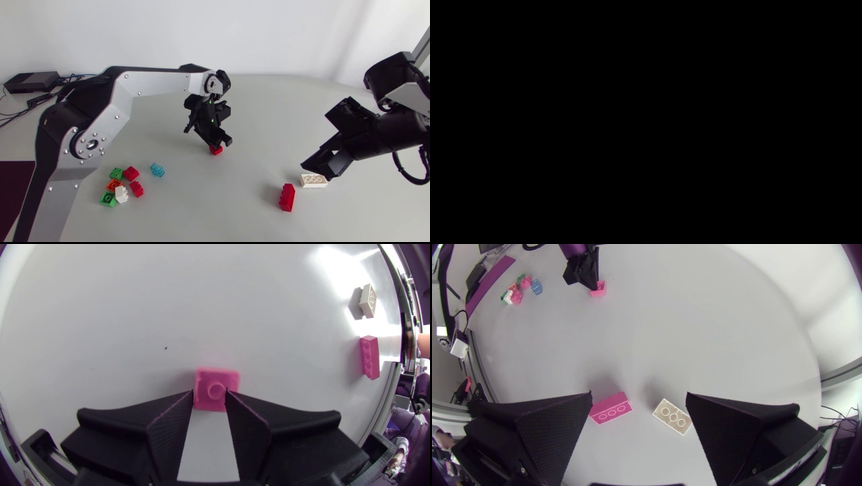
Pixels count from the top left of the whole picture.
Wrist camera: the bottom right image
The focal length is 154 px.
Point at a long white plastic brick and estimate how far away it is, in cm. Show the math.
Pixel: (672, 417)
Opposite edges: (666, 425), (679, 408)
Size in pixels = sqrt((679 - 666)^2 + (425 - 408)^2) = 21 px
Physical size: about 3.1 cm
Depth = focal length * physical size / size in pixels = 154 * 3.1 / 21 = 22.7 cm
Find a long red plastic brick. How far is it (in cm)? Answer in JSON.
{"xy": [610, 408], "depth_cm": 21.0}
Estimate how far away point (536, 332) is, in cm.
28.2
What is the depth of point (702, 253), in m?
0.383
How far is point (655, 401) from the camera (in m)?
0.248
